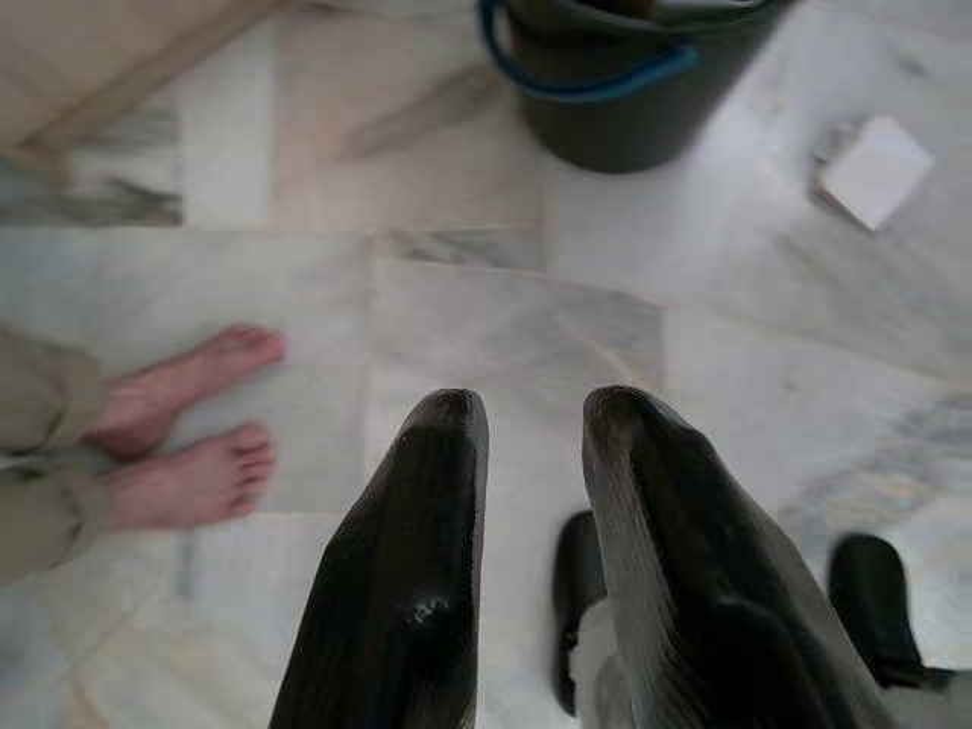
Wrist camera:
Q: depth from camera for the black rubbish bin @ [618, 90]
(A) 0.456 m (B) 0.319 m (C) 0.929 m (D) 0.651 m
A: A
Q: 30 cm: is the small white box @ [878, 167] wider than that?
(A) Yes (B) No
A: B
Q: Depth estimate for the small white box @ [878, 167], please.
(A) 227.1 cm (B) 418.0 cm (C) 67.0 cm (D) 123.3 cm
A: C
